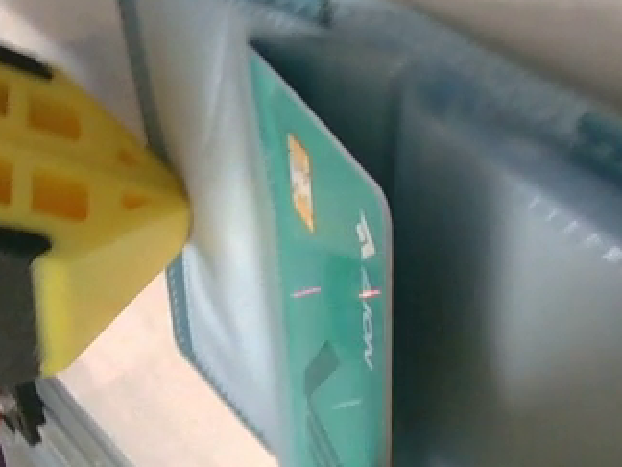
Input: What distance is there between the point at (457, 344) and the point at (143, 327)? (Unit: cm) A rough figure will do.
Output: 14
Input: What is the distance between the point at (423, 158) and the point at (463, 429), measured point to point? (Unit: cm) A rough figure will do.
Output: 4
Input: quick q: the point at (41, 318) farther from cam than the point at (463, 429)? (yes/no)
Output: Yes.
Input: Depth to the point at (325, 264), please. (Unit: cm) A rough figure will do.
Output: 10
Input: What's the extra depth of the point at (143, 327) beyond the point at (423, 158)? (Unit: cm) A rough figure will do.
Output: 13
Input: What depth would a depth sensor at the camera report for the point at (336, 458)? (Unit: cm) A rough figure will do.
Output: 11
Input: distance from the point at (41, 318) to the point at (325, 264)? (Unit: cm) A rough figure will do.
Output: 6
